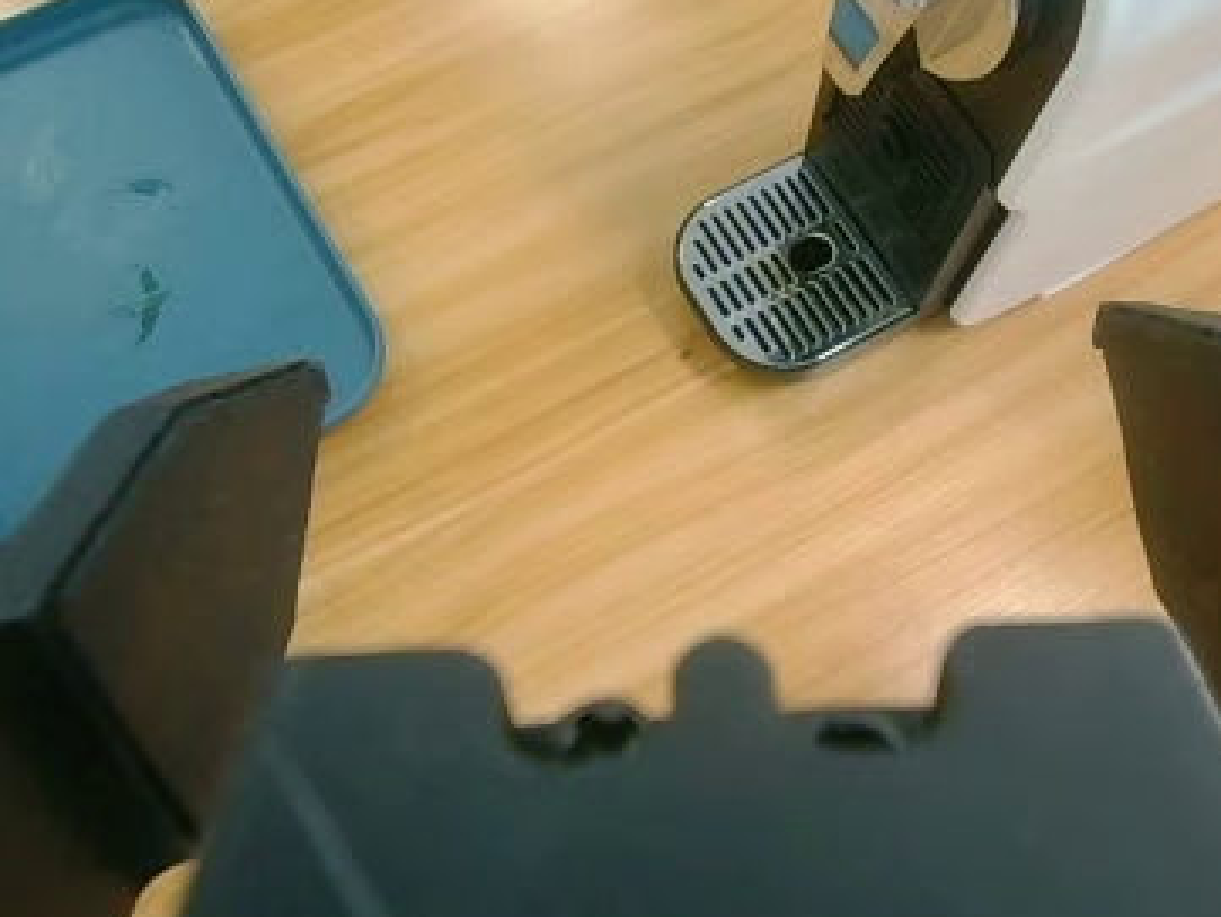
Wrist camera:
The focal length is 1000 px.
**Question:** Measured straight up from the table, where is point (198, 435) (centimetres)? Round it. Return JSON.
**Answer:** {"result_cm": 29}

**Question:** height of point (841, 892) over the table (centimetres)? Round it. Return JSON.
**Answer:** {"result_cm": 33}

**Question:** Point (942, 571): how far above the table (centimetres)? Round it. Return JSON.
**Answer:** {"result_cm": 0}

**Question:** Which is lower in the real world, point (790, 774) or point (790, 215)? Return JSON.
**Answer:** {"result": "point (790, 215)"}

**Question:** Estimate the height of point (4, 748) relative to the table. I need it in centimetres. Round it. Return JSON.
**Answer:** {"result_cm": 30}

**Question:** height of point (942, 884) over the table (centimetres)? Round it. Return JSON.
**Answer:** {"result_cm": 33}

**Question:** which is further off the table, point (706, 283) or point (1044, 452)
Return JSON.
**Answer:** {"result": "point (706, 283)"}

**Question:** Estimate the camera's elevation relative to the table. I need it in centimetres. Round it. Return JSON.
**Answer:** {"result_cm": 38}

